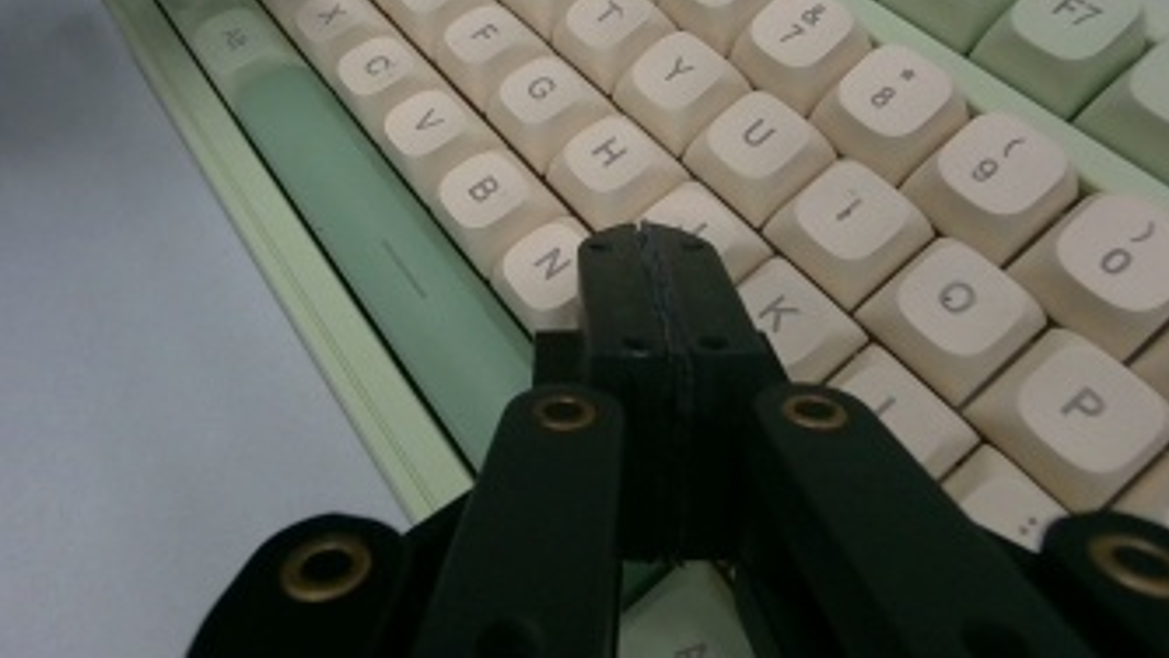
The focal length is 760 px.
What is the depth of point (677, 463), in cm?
7.2
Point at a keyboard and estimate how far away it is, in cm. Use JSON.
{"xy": [561, 29], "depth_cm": 14.2}
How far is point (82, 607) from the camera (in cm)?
13.2
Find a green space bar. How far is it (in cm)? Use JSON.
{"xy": [456, 341], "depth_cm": 11.5}
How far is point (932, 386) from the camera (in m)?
0.102
